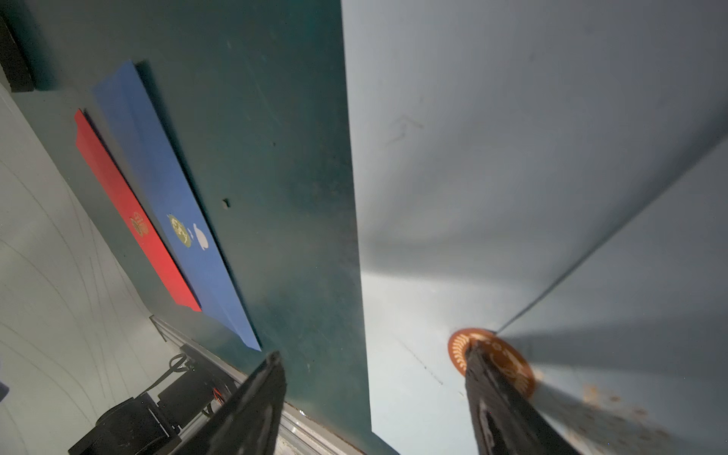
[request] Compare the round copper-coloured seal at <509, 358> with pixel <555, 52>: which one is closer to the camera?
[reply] It looks like pixel <555, 52> is nearer.
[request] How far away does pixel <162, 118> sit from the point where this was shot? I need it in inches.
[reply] Its depth is about 6.4 inches.
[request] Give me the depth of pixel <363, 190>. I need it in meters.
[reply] Depth: 0.096 meters.
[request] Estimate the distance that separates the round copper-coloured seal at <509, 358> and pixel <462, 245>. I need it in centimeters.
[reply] It's about 4.3 centimeters.
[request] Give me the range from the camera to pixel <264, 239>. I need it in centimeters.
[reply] 15.1 centimeters.
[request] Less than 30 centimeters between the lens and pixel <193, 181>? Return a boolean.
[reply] true
